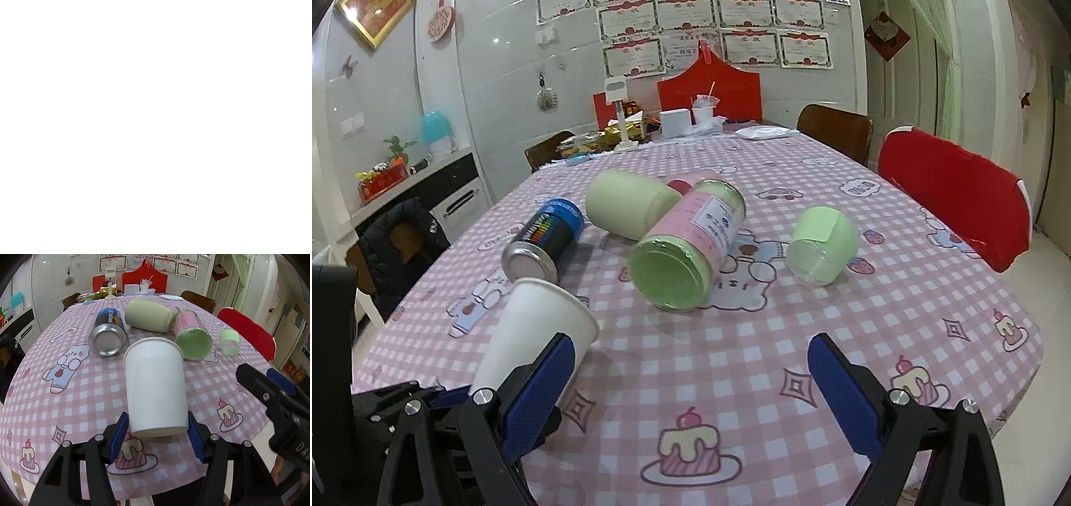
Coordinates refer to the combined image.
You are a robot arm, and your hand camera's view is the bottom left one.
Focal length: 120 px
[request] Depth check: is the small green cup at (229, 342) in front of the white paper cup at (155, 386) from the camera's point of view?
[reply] No
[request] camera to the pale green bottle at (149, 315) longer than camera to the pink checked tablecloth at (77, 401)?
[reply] Yes
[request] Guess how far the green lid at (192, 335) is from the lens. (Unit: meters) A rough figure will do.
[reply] 0.18
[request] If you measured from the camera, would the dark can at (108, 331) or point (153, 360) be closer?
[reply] point (153, 360)
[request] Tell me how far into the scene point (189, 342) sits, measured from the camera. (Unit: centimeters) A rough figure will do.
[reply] 19
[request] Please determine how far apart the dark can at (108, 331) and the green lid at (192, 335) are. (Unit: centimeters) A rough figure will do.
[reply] 13
